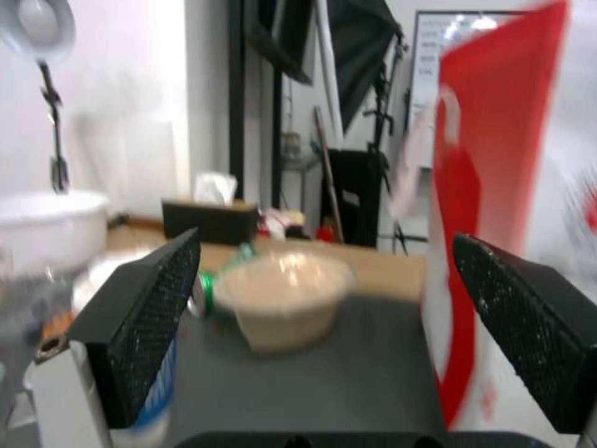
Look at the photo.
Straight-line distance, pixel (331, 63) to the takeout bag located at (491, 186): 1.079 m.
Ranking pixel (94, 55) and the takeout bag located at (491, 186) by depth, the farther comes out as pixel (94, 55).
Of pixel (331, 63) and pixel (479, 96), the one farther from the camera is pixel (331, 63).
